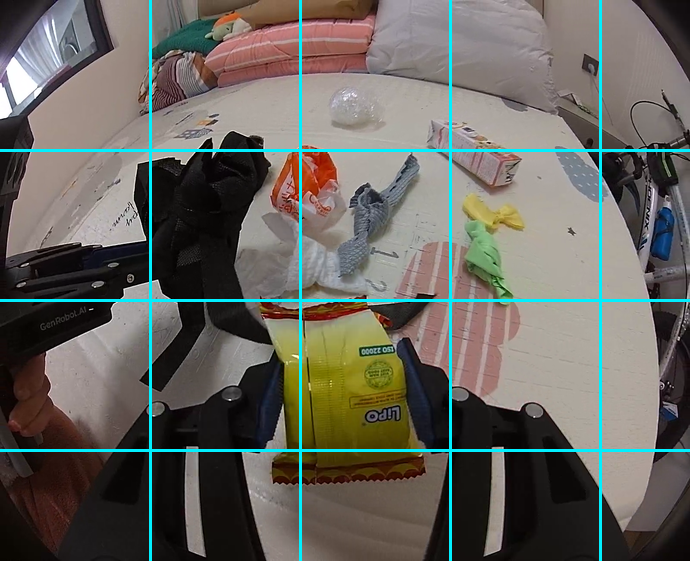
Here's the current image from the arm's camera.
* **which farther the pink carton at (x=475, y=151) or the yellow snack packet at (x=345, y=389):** the pink carton
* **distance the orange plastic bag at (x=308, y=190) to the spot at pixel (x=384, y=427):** 195 mm
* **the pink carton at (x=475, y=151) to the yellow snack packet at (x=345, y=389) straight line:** 288 mm
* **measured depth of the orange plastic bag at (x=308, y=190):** 223 mm
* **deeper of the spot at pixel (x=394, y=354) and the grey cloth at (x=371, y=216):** the grey cloth at (x=371, y=216)
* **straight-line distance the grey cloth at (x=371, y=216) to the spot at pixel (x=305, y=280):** 80 mm
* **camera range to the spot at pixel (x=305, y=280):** 210 mm
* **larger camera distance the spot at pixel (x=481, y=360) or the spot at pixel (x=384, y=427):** the spot at pixel (x=481, y=360)
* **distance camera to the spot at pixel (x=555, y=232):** 227 mm
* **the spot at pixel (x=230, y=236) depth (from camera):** 164 mm
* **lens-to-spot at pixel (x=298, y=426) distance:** 88 mm
